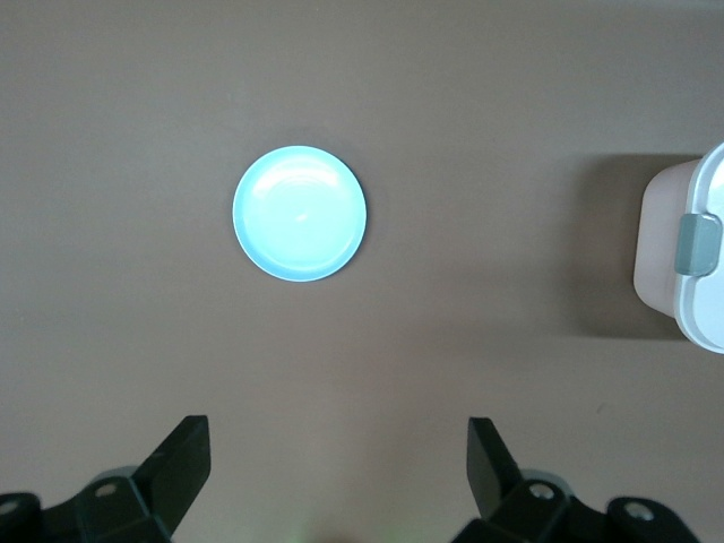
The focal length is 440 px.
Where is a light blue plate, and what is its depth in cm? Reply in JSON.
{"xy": [300, 214], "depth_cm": 61.7}
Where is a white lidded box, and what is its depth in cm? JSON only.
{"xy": [690, 250], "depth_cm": 45.5}
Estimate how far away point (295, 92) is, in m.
0.598
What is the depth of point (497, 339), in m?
0.638
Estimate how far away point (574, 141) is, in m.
0.592
